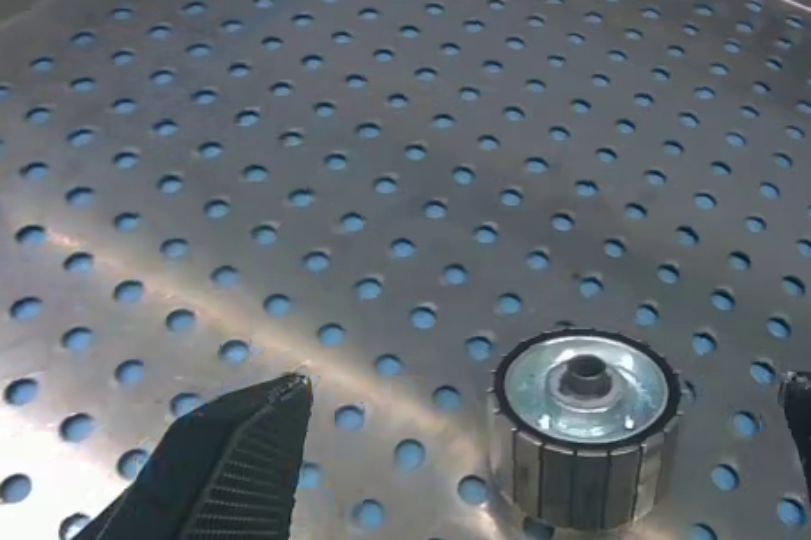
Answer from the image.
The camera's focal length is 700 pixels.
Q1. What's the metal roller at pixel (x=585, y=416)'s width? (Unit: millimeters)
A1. 42 millimeters

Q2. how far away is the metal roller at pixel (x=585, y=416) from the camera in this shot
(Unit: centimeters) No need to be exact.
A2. 16 centimeters

